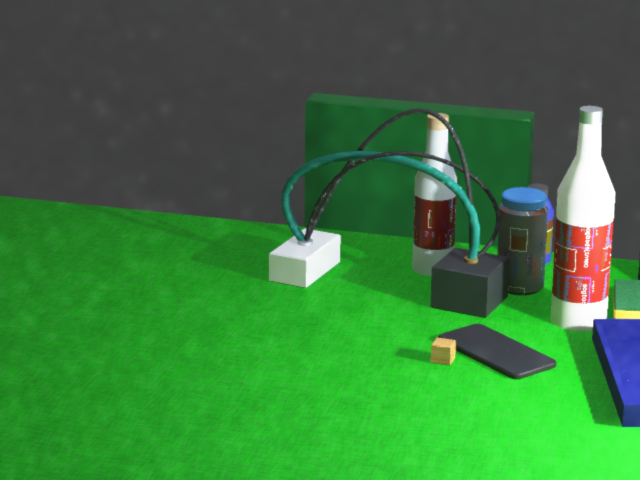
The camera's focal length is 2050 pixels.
> Find the distance between the jar @ (524, 238) and the block @ (443, 351). (in meters) Round it.
0.3 meters
> Distance of the block @ (443, 351) from the lens? (in meters) Round it.
2.6 meters
> From this vantage point, how far off is the phone @ (499, 351)? (in meters) Round it.
2.7 meters
> What depth does the camera see the bottle @ (583, 232) at? (in meters) Round it.
2.7 meters
> am i right that point (353, 451) is further from camera than the jar @ (524, 238)
no
